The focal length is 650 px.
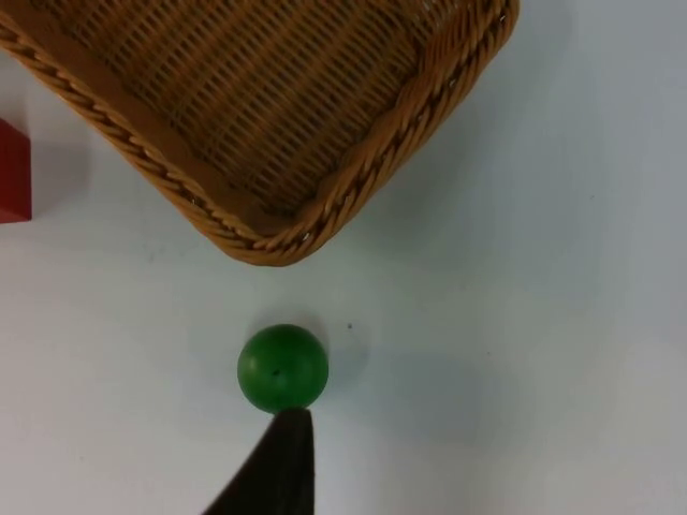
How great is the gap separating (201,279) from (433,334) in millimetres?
125

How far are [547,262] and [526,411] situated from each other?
0.255 feet

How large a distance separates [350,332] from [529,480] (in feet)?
0.380

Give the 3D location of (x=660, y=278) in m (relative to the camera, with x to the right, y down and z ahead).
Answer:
(0.164, 0.001, 0.340)

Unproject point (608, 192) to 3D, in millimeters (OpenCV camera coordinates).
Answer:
(140, -44, 347)

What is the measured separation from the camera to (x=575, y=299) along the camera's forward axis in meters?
0.340

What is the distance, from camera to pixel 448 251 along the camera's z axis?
0.345 meters

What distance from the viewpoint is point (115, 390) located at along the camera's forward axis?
0.340 meters

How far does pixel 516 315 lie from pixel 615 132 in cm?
11.2

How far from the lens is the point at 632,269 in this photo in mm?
341

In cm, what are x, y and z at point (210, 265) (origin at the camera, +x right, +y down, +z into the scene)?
(-7.0, -0.6, 34.7)

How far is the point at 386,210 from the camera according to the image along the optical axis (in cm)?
34.8

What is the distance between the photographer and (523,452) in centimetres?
33.1

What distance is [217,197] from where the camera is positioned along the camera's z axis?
0.294 m

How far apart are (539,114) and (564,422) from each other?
6.39 inches

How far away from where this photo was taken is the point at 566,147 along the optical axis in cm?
35.1

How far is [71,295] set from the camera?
0.347 m

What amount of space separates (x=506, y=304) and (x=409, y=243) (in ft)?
0.194
